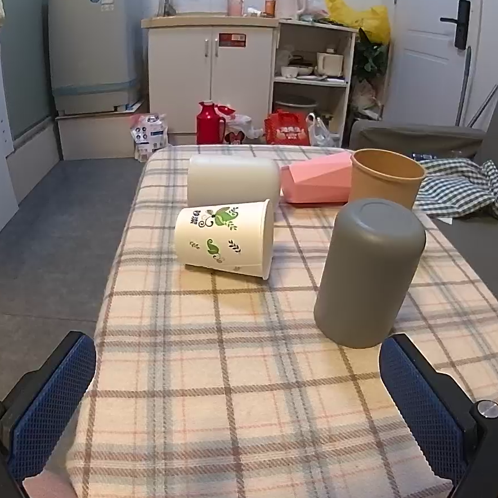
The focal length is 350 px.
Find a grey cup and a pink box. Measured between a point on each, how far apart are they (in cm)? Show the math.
Grey cup: at (371, 272), depth ≈ 21.8 cm
Pink box: at (314, 184), depth ≈ 41.8 cm
Gap across the image ≈ 8.8 cm
Depth gap = 41.8 - 21.8 = 20.0 cm
Total distance = √(gap across the image² + depth gap²) = √(8.8² + 20.0²) = 21.9 cm
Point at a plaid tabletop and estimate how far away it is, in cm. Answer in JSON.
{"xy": [249, 415], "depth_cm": 20.8}
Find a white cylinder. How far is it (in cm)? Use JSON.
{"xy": [232, 182], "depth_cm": 37.5}
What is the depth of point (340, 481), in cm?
16.6
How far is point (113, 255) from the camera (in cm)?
118.2
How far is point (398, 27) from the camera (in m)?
1.73
